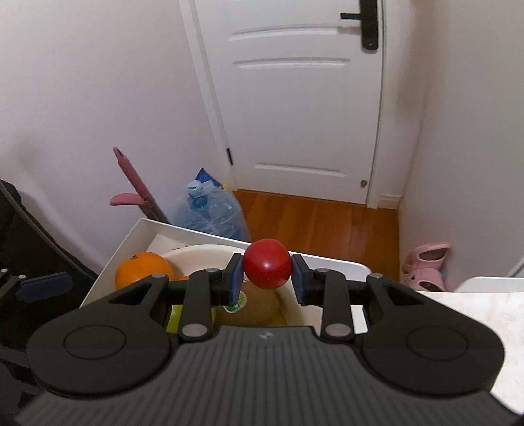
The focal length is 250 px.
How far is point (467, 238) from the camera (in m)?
0.425
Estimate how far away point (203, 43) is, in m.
0.909
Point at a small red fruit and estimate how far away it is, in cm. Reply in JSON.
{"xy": [266, 259], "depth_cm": 12.8}
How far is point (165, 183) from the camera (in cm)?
97.2
